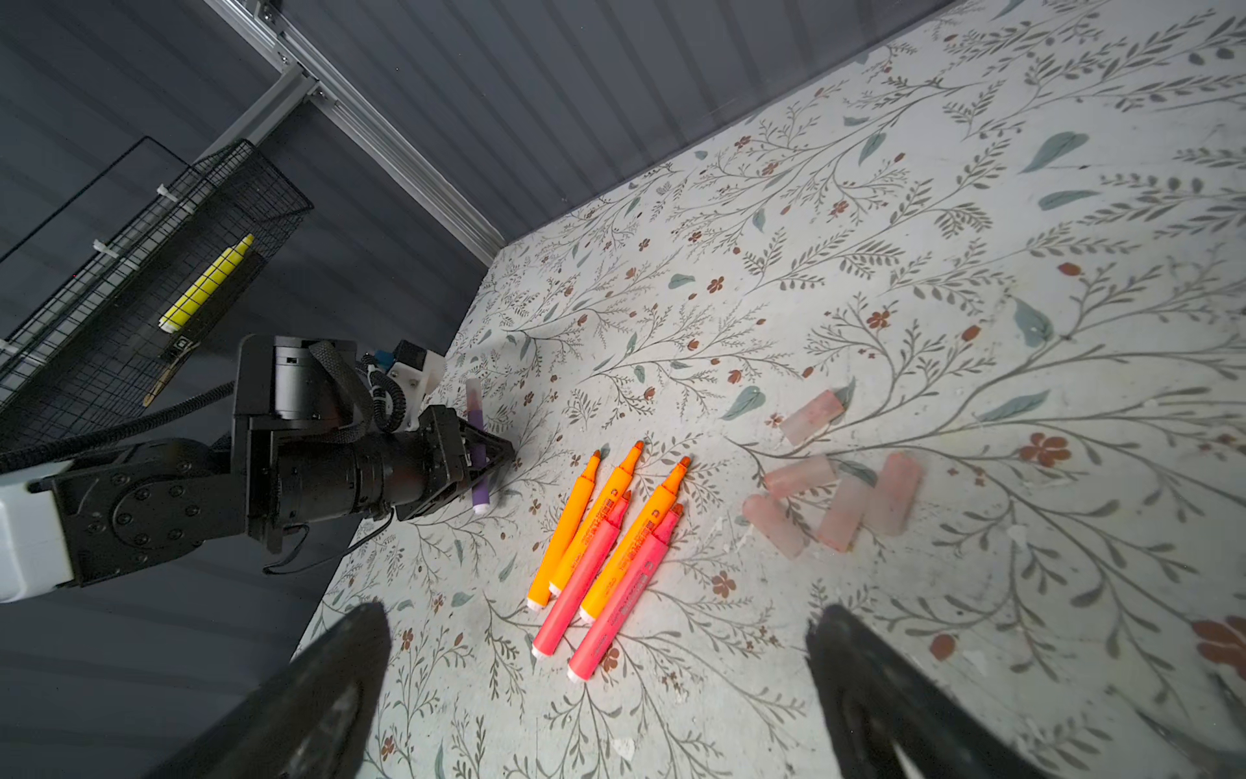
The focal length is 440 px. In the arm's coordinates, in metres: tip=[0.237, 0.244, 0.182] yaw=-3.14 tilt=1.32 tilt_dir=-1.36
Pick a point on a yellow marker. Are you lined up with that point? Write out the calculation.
Yellow marker: pixel (538, 596)
Spot straight below the gripper: (846, 740)
Error right in the image ≈ -0.184 m
Error up in the image ≈ 0.092 m
Image right, in the arm's axes = (cos(yaw), sin(yaw)) = (cos(-3.14), sin(-3.14)) = (-1.000, -0.002)
Image up, in the arm's axes = (-sin(yaw), cos(yaw)) = (0.002, -1.000)
Move = error right × image right + error up × image up = -0.184 × (-1.000, -0.002) + 0.092 × (0.002, -1.000) = (0.184, -0.092) m
New position = tip + move = (0.237, 0.244) + (0.184, -0.092) = (0.421, 0.152) m
Distance to move = √(0.184² + (-0.092)²) = 0.206 m
Lined up (within 0.02 m)? 0.206 ≥ 0.02, so no
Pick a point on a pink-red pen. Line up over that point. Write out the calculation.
Pink-red pen: pixel (655, 547)
Spot straight below the gripper: (846, 740)
Error right in the image ≈ -0.080 m
Error up in the image ≈ 0.098 m
Image right, in the arm's axes = (cos(yaw), sin(yaw)) = (cos(-3.14), sin(-3.14)) = (-1.000, -0.002)
Image up, in the arm's axes = (-sin(yaw), cos(yaw)) = (0.002, -1.000)
Move = error right × image right + error up × image up = -0.080 × (-1.000, -0.002) + 0.098 × (0.002, -1.000) = (0.080, -0.098) m
New position = tip + move = (0.237, 0.244) + (0.080, -0.098) = (0.317, 0.146) m
Distance to move = √(0.080² + (-0.098)²) = 0.127 m
Lined up to begin with (within 0.02 m)? 0.127 ≥ 0.02, so no
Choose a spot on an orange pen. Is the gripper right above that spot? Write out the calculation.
Orange pen: pixel (659, 504)
Spot straight below the gripper: (846, 740)
Error right in the image ≈ -0.073 m
Error up in the image ≈ 0.124 m
Image right, in the arm's axes = (cos(yaw), sin(yaw)) = (cos(-3.14), sin(-3.14)) = (-1.000, -0.002)
Image up, in the arm's axes = (-sin(yaw), cos(yaw)) = (0.002, -1.000)
Move = error right × image right + error up × image up = -0.073 × (-1.000, -0.002) + 0.124 × (0.002, -1.000) = (0.073, -0.124) m
New position = tip + move = (0.237, 0.244) + (0.073, -0.124) = (0.310, 0.120) m
Distance to move = √(0.073² + (-0.124)²) = 0.144 m
Lined up (within 0.02 m)? 0.144 ≥ 0.02, so no
